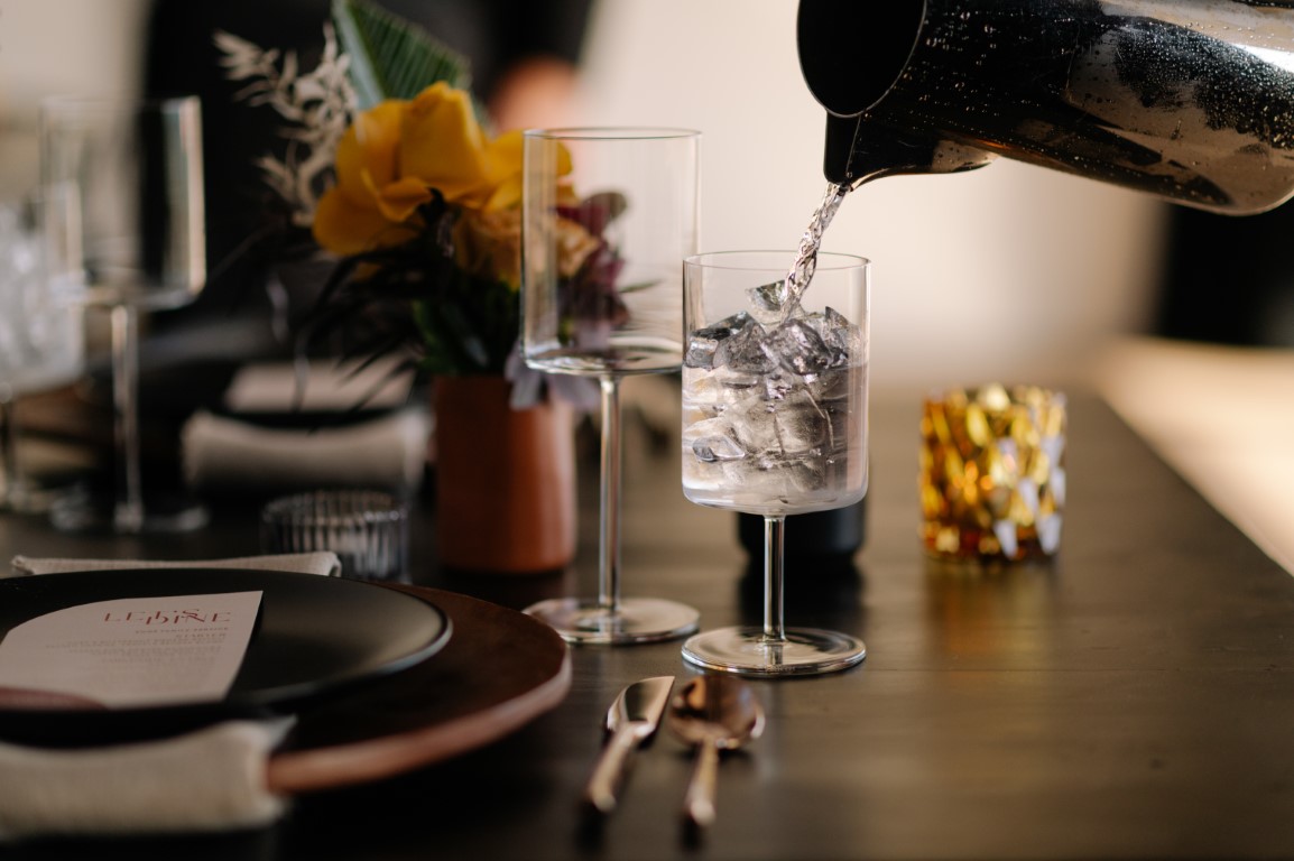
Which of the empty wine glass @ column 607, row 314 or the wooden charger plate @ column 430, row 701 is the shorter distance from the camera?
the wooden charger plate
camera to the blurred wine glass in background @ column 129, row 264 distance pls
~1254mm
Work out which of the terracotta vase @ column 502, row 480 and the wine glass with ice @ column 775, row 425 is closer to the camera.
the wine glass with ice
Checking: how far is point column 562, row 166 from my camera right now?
~1020mm
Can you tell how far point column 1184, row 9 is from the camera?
~1010mm
